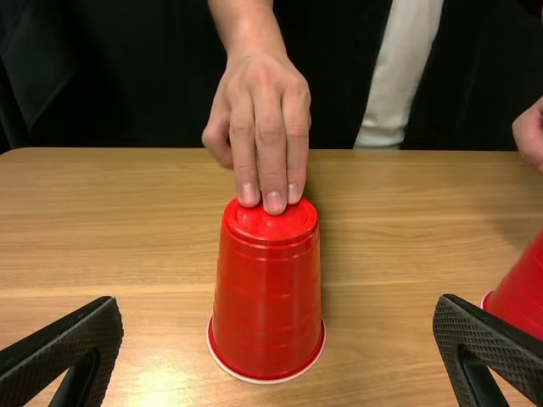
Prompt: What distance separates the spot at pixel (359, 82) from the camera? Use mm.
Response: 620 millimetres

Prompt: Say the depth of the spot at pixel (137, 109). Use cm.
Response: 63.9 centimetres

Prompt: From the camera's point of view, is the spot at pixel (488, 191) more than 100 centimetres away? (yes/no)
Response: no

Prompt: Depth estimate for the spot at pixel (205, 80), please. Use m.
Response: 0.621 metres

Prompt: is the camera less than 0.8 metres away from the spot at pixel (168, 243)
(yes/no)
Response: yes

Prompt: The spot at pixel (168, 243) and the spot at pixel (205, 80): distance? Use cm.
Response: 37.8 centimetres

